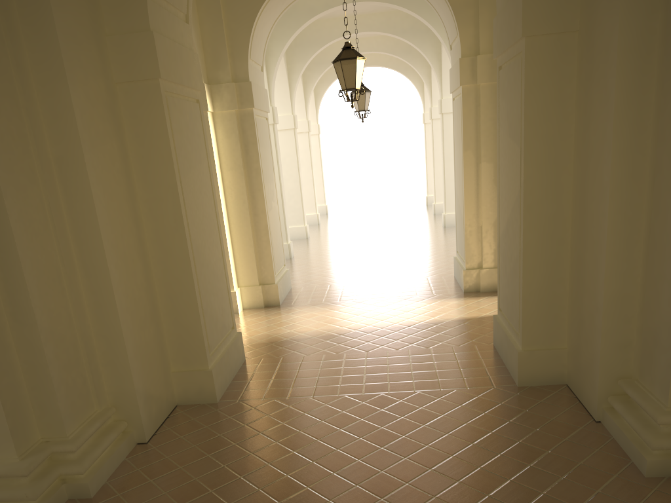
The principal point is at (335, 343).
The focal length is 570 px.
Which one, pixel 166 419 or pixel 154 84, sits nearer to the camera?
pixel 154 84

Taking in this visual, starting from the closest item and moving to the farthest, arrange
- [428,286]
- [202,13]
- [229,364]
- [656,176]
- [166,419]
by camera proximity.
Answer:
1. [656,176]
2. [166,419]
3. [229,364]
4. [202,13]
5. [428,286]

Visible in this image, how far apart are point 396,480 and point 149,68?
183 inches

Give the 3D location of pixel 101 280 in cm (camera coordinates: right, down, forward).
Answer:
(-224, -60, 548)

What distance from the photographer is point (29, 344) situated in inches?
193

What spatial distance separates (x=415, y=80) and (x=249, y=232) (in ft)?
58.4

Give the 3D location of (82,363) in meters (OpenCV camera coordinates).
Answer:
(-2.43, 0.19, 5.50)

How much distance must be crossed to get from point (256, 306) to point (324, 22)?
11295 mm

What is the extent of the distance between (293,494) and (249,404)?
206 cm

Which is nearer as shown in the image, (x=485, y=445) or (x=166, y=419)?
(x=485, y=445)

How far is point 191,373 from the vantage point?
6.76 meters

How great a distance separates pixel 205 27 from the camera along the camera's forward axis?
960cm

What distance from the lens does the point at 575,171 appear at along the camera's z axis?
5.69 m

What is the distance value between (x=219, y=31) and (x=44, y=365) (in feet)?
23.5

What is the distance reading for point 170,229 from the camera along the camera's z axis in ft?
20.6

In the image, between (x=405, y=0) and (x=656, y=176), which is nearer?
(x=656, y=176)

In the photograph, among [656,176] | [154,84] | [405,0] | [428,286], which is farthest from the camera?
[405,0]

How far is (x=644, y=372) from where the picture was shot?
16.6ft

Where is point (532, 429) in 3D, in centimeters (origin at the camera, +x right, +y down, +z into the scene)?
(190, 83, 554)

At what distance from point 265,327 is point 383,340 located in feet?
7.43

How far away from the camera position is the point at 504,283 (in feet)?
23.4

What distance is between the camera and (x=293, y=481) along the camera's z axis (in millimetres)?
5044

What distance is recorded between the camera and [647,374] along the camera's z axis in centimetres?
499
